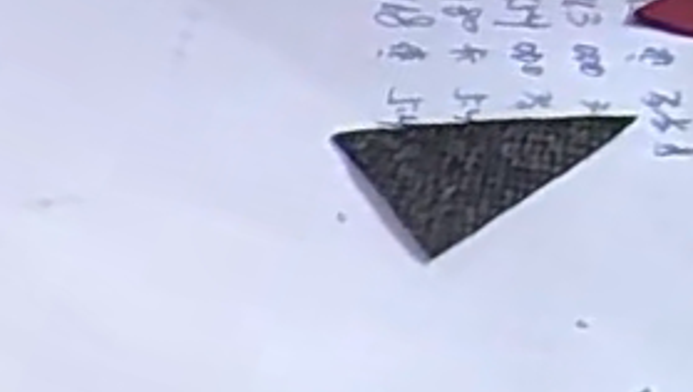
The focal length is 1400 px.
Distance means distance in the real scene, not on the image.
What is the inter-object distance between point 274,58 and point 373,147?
0.079ft

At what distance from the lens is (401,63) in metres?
0.20

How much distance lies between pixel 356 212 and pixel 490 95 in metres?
0.03

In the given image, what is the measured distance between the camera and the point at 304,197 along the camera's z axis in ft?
0.62

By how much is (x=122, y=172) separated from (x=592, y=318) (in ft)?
0.22

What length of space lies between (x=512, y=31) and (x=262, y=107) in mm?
38

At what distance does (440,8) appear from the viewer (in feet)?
0.67

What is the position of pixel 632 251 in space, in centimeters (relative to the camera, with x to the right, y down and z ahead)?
(3.7, 0.7, 17.9)

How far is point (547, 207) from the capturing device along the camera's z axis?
0.18 metres

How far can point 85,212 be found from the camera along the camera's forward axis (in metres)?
0.19

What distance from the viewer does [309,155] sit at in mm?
191

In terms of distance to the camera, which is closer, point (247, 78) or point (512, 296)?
point (512, 296)

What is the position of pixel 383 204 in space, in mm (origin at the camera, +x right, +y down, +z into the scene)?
(5, 1, 184)

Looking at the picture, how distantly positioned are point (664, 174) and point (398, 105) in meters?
0.04

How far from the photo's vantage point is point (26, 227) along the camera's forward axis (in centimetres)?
19.1

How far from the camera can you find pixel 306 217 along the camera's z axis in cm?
18.6

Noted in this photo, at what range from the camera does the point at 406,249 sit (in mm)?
182

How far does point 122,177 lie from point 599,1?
0.07 metres

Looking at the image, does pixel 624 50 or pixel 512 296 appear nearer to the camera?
pixel 512 296

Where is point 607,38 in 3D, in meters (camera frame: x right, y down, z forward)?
(0.037, -0.022, 0.199)
